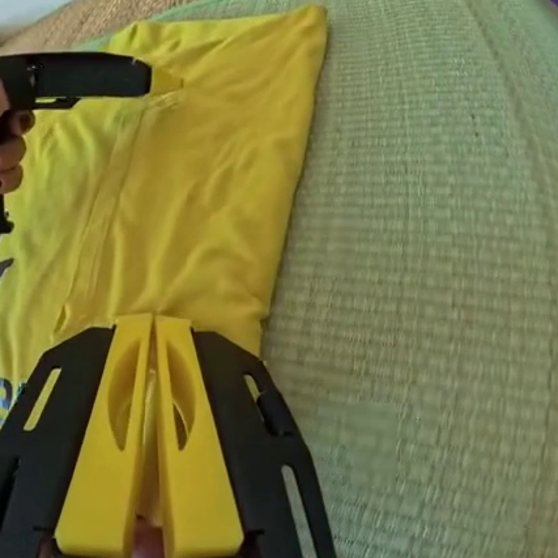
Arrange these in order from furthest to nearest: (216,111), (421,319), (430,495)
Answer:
(216,111), (421,319), (430,495)

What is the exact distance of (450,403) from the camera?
0.190 meters

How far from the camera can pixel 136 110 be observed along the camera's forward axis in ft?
1.164

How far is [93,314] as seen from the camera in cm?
24.2

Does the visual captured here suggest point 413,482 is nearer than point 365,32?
Yes

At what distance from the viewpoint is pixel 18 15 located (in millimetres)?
750

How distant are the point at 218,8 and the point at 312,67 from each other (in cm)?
23.3

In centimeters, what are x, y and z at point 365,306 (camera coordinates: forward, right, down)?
(22.7, 5.3, 1.5)

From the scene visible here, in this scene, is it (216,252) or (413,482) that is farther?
(216,252)

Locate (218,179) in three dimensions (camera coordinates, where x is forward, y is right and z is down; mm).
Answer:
(271, -42, -75)

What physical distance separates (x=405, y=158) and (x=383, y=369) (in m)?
0.155

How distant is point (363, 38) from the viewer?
1.127 feet

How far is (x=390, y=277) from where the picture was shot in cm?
23.2

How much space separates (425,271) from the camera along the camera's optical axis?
22.9cm

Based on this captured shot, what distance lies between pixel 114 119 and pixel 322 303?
30.8 cm

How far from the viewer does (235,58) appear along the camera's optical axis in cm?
34.9

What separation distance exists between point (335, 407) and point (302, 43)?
324mm

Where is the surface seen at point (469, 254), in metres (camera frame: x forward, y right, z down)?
(0.227, 0.123, -0.018)

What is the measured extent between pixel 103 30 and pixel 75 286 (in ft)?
1.825

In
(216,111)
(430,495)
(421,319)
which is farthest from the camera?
(216,111)

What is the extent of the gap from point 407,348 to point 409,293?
1.35 inches

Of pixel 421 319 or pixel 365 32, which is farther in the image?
pixel 365 32

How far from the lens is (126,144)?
1.092 ft
